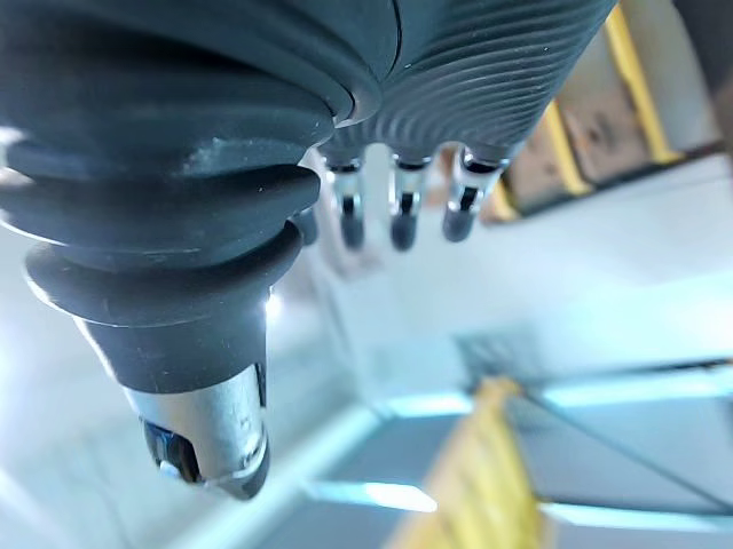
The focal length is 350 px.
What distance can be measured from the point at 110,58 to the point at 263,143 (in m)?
0.03

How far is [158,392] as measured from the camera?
76 millimetres

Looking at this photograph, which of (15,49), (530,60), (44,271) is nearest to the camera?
(15,49)

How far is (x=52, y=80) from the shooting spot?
0.04 meters

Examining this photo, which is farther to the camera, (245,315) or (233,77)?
(245,315)

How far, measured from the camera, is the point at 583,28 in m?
0.07

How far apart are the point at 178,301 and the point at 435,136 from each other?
0.08 meters

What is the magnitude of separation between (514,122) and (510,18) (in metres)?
0.03

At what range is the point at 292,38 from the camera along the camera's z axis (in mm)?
49

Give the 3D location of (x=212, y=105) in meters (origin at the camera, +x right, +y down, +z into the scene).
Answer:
(-0.022, -0.026, 0.049)

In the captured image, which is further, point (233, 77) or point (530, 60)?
point (530, 60)

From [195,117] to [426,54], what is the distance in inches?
1.87

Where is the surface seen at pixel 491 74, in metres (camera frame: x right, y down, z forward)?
(0.029, -0.048, 0.078)

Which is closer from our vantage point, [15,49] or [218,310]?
[15,49]

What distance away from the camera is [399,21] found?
6.1 cm

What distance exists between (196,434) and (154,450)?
0.051 feet

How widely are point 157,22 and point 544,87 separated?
0.08 meters

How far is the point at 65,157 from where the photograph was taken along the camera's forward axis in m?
0.04

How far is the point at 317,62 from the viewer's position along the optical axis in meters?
0.06

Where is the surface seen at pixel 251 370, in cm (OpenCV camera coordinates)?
(-2.6, 1.9, 8.0)

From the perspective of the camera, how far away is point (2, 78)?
0.03 meters

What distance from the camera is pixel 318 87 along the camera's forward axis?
0.06 metres

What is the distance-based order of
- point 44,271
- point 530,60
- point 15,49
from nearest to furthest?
point 15,49
point 44,271
point 530,60
